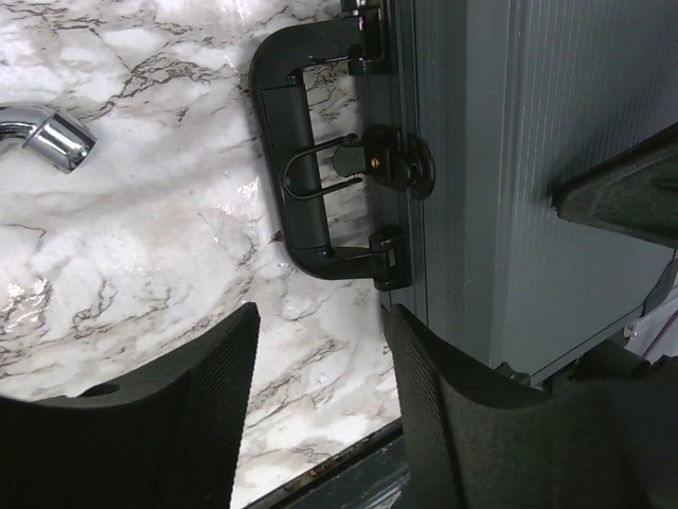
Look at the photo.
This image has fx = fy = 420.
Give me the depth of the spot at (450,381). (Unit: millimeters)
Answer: 80mm.
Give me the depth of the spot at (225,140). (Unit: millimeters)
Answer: 214mm.
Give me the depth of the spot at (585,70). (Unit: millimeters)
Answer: 182mm.
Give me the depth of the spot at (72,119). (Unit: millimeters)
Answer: 170mm.
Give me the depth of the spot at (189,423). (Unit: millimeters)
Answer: 80mm.
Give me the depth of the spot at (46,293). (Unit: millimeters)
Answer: 199mm.
